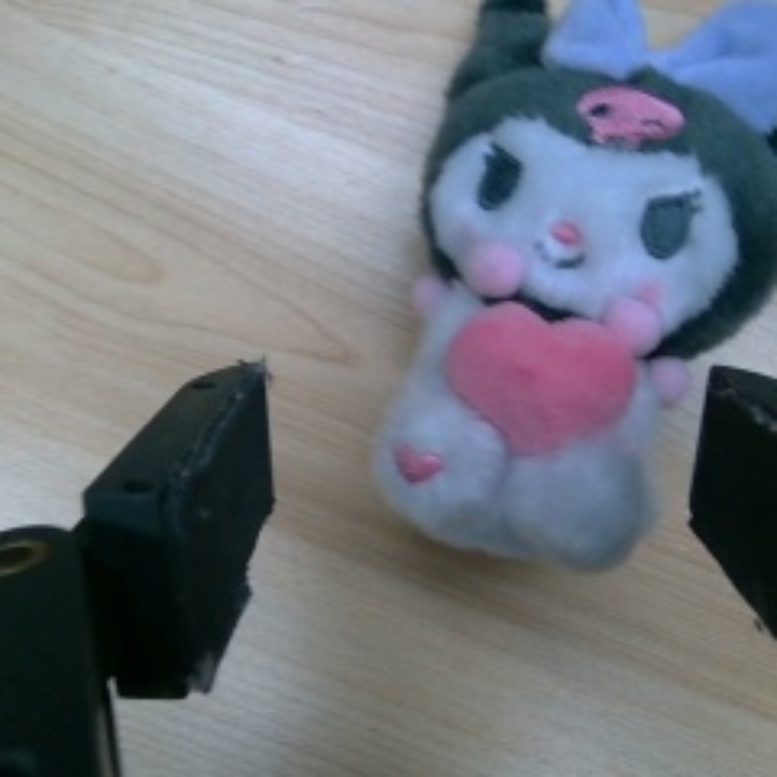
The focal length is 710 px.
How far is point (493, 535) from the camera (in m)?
0.12
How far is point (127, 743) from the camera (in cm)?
14.8
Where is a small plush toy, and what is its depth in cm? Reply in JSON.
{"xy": [636, 163], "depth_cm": 12.1}
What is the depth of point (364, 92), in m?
0.17
